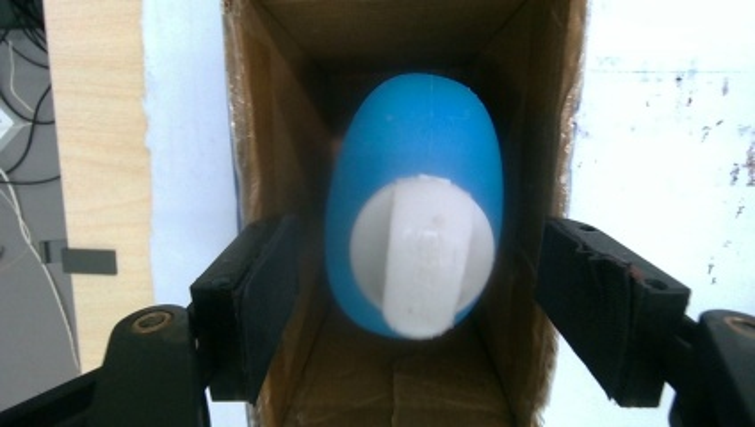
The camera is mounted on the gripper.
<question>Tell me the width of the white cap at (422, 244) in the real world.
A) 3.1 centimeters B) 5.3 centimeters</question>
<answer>A)</answer>
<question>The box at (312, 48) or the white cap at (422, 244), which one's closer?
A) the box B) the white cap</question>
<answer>B)</answer>
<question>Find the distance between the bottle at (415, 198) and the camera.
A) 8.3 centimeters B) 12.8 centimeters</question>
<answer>A)</answer>
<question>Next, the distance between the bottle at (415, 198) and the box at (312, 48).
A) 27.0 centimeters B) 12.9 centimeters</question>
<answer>B)</answer>
